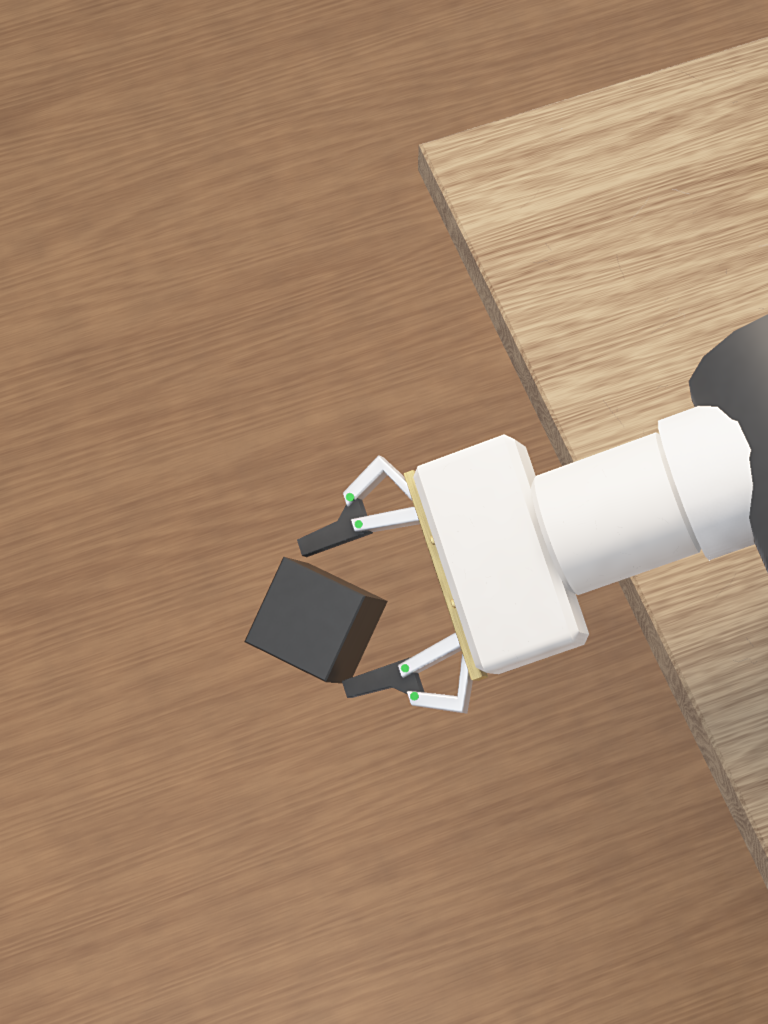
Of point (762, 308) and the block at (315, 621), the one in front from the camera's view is the block at (315, 621).
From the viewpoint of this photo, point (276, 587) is 1.12 m away.
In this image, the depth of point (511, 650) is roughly 1.09 m.
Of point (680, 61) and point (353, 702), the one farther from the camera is point (680, 61).
